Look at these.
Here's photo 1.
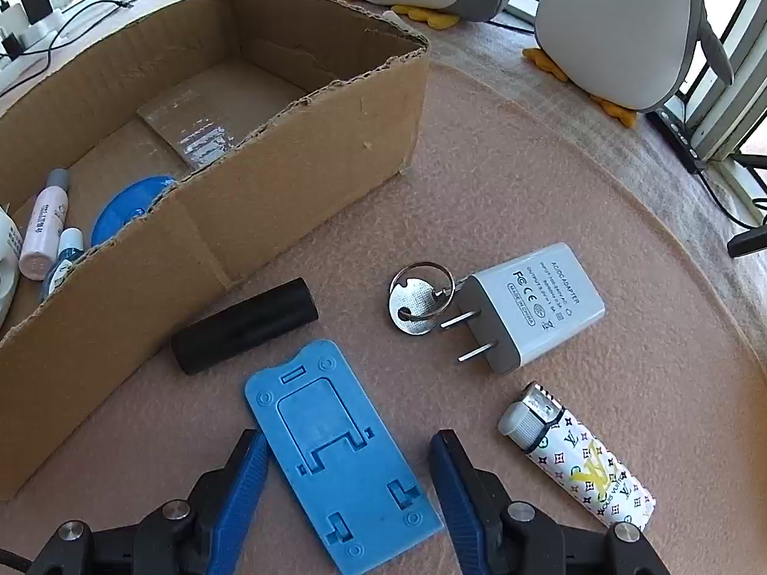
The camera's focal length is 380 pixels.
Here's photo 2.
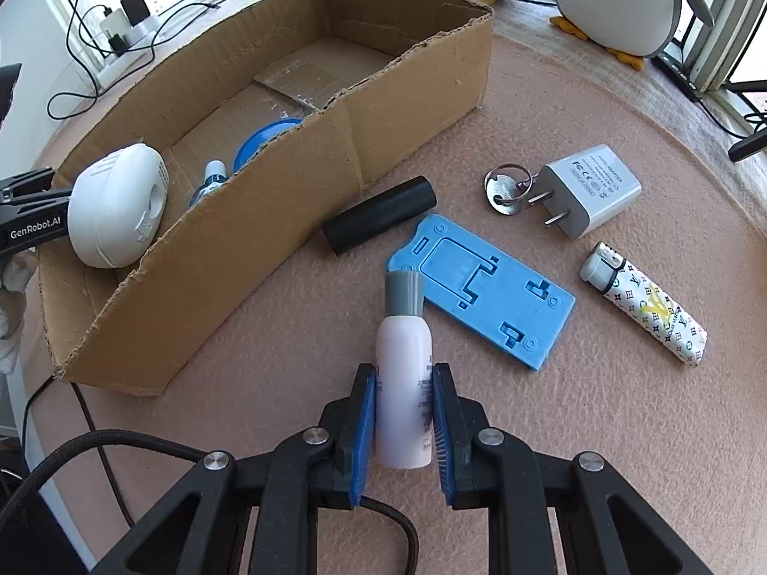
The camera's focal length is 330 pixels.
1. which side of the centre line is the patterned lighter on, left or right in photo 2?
right
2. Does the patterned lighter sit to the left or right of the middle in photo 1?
right
